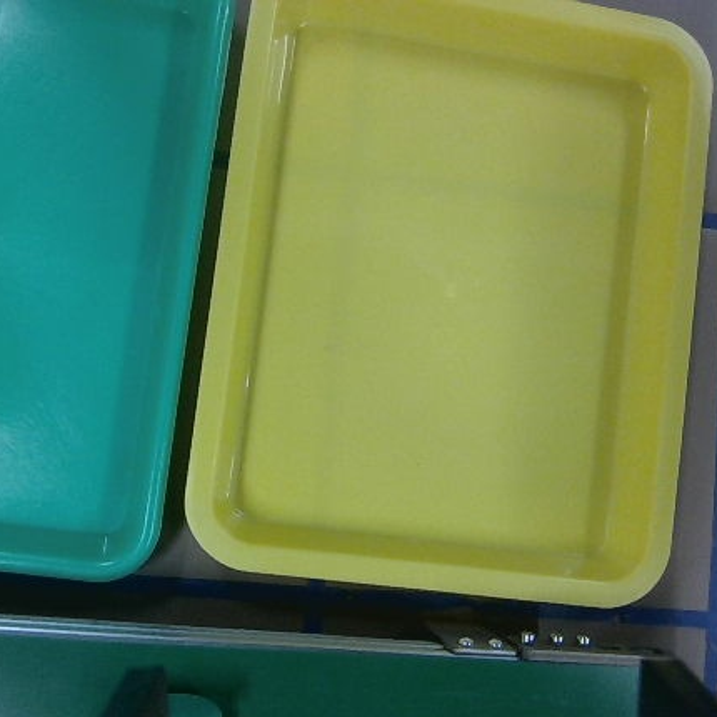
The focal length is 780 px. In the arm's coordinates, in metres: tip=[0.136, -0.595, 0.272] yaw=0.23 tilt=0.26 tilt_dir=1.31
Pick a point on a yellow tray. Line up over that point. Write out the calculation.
Yellow tray: pixel (446, 362)
Where the gripper would land: (309, 568)
Gap right in the image ≈ 0.081 m
Gap up in the image ≈ 0.110 m
Image right, in the arm's axes = (cos(yaw), sin(yaw)) = (cos(0.23), sin(0.23)) = (0.974, 0.228)
Image up, in the arm's axes = (-sin(yaw), cos(yaw)) = (-0.228, 0.974)
Move = gap right · image right + gap up · image up = 0.081 · (0.974, 0.228) + 0.110 · (-0.228, 0.974) = (0.054, 0.126) m
Target = tip + move = (0.136, -0.595) + (0.054, 0.126) = (0.190, -0.469) m
Length of the move = √(0.054² + 0.126²) = 0.137 m
Already lined up (within 0.02 m)? 0.137 ≥ 0.02, so no
